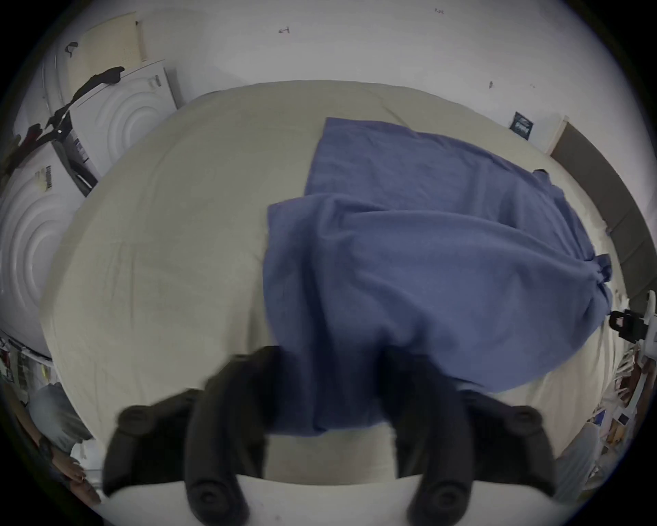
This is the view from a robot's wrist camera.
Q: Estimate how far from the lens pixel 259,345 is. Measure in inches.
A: 4.3 inches
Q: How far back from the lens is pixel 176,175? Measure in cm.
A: 19.9 centimetres
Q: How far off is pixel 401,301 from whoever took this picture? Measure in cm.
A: 14.2 centimetres
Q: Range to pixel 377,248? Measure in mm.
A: 162 millimetres
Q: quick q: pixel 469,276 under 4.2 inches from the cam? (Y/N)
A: N
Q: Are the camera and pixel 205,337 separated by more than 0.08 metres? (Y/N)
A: Y
